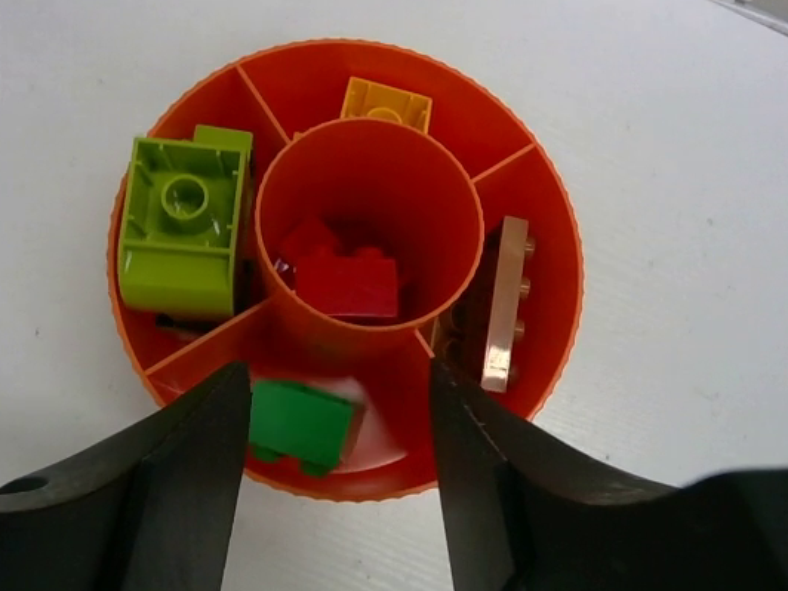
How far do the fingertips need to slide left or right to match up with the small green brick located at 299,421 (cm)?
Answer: About 1.3 centimeters left, I think.
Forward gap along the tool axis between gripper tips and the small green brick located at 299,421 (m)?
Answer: 0.005 meters more.
